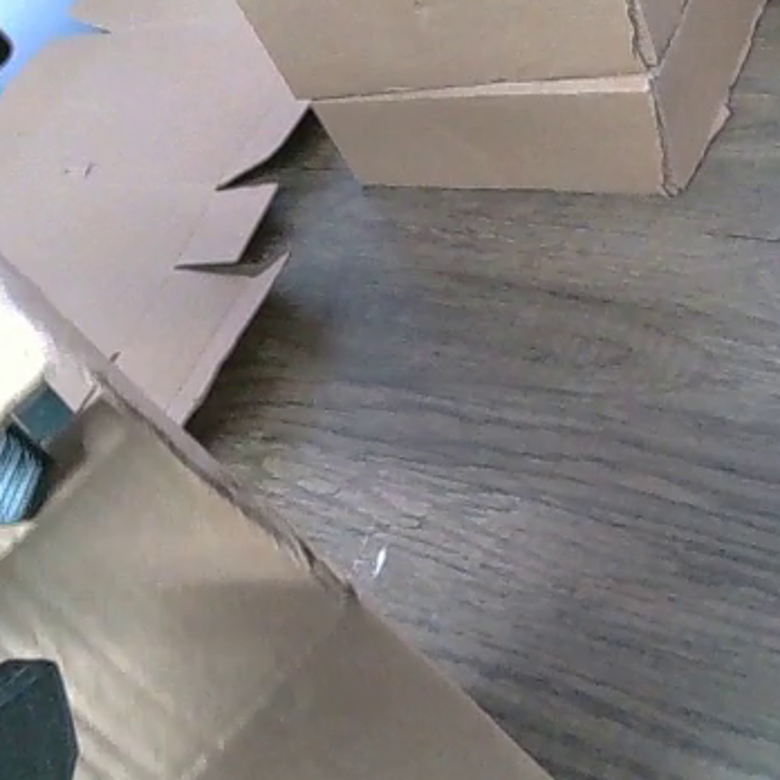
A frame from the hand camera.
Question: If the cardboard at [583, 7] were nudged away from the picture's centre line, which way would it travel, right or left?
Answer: Right.

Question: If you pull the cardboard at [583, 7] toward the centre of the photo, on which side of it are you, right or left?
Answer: Left.

